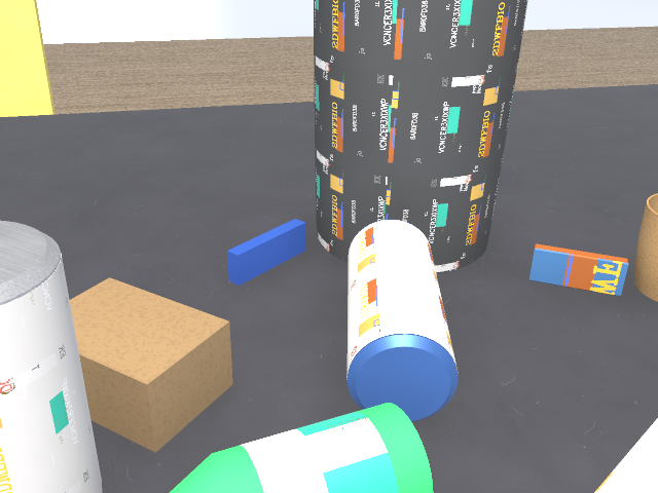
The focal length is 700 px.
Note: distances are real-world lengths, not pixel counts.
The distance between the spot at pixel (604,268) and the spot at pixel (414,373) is 193mm.
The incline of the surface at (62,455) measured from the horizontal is 90°.
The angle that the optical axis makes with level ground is 27°.
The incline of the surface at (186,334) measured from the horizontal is 0°.
